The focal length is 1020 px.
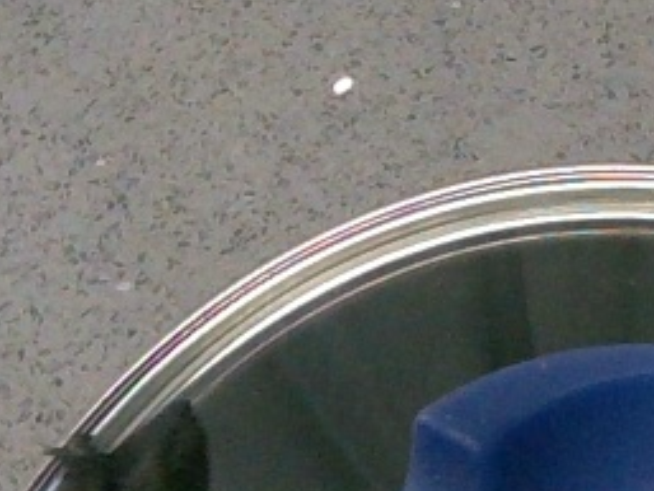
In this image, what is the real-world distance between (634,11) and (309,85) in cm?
9.6

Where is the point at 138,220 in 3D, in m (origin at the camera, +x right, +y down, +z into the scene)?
(-0.047, -0.006, 0.276)

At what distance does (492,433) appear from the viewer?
79 mm

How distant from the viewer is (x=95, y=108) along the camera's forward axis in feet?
0.997

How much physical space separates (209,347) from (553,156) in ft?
0.466

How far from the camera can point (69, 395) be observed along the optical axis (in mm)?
250

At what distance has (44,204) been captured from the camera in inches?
11.28

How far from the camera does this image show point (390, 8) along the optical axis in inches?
11.95

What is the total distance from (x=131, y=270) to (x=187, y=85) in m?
0.063

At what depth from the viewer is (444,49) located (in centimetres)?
29.0

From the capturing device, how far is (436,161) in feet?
0.876

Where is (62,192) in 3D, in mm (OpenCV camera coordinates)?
(-69, -14, 288)

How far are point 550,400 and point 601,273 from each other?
0.071 meters

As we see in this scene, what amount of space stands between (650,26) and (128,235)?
0.154 m

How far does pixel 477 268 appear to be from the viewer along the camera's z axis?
0.483 feet

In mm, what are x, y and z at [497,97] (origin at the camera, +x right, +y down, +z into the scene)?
(47, -40, 276)

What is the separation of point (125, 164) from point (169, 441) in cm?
20.3

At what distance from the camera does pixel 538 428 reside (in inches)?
3.14
